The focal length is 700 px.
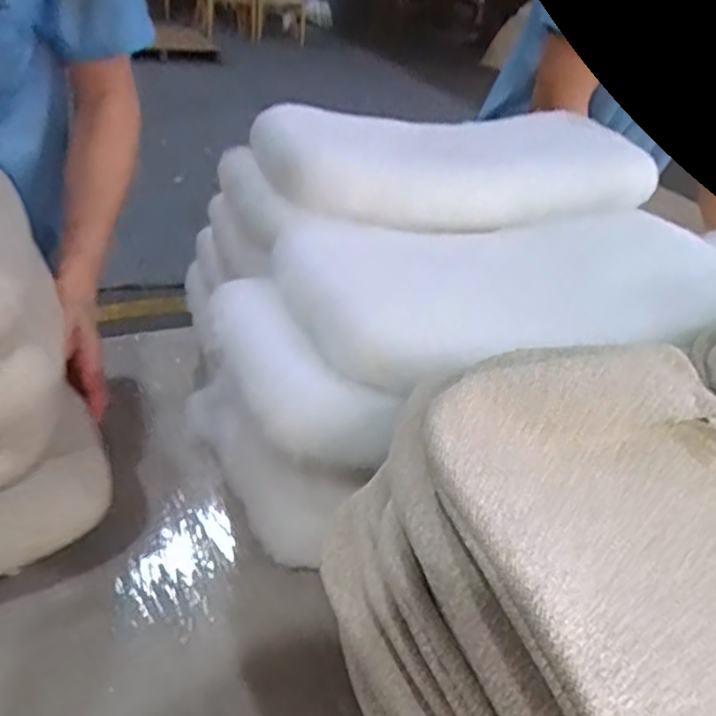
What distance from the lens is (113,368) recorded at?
90.6 cm

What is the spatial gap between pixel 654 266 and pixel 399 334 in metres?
0.297

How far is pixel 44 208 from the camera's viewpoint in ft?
2.874

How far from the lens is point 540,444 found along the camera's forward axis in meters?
0.424

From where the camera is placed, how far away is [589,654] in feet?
0.970

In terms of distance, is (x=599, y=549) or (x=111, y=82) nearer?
(x=599, y=549)

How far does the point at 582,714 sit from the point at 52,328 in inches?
19.00

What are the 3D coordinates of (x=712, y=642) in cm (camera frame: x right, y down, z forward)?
(17.8, 14.3, 34.9)

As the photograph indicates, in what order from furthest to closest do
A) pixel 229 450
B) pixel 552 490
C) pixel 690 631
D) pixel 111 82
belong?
pixel 111 82
pixel 229 450
pixel 552 490
pixel 690 631

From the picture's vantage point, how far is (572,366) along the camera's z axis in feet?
1.468

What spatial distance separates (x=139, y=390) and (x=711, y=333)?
0.661 m

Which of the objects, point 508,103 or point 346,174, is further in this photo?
point 508,103

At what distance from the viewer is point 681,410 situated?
1.453 feet

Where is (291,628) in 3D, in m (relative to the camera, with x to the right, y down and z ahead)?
(-0.060, 0.244, 0.629)

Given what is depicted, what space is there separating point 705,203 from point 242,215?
0.881m

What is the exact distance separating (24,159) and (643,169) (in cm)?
74.1

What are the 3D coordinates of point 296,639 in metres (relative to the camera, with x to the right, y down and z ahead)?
(-0.055, 0.251, 0.621)

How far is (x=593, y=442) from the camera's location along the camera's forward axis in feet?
1.414

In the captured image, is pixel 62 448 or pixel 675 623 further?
pixel 62 448

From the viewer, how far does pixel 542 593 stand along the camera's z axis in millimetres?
306

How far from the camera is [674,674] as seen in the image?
313 millimetres

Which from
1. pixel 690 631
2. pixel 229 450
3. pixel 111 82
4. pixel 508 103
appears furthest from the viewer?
pixel 508 103

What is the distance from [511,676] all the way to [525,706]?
1.4 cm
